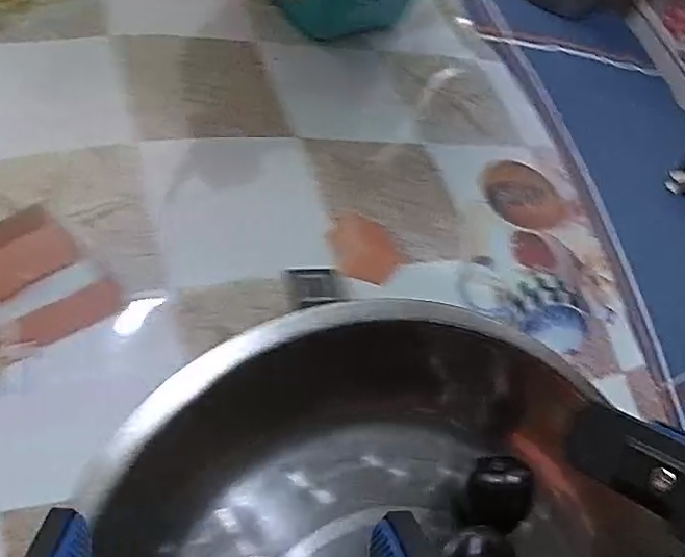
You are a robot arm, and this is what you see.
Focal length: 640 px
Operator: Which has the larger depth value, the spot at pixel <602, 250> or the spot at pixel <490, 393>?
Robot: spot at pixel <602, 250>
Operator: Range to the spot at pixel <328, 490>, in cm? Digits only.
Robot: 19.8
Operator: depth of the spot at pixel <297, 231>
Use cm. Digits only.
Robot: 23.5
